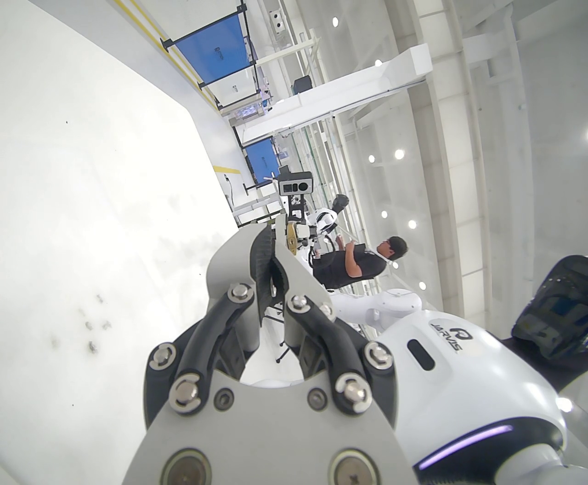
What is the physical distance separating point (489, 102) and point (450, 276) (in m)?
2.90

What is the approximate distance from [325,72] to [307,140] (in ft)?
4.97

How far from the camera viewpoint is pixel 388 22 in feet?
10.49

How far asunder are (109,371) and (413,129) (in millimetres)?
4859

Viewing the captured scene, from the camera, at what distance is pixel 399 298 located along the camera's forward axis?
60.7cm

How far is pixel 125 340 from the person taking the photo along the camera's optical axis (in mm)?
221

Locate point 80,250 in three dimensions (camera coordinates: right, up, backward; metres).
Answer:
(-0.193, -0.005, -0.205)

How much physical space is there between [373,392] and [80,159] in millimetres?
342

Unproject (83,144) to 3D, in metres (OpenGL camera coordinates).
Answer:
(-0.235, 0.122, -0.251)

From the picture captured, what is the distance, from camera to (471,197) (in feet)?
10.72

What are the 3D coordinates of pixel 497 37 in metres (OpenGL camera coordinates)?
(2.549, 2.418, -2.166)

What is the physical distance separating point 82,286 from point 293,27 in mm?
6394

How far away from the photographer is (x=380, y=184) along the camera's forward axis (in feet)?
17.10

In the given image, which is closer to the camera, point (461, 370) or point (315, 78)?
point (461, 370)

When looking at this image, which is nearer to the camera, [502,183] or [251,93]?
[502,183]

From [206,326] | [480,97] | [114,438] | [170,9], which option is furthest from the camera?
[480,97]

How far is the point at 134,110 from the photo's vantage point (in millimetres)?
388

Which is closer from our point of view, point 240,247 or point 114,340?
point 240,247

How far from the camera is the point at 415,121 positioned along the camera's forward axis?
143.81 inches

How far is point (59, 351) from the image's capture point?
0.16 m

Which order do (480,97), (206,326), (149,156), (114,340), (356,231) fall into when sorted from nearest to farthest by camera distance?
(206,326) < (114,340) < (149,156) < (480,97) < (356,231)

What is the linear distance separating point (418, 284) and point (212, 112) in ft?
18.93

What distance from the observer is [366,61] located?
4009 millimetres
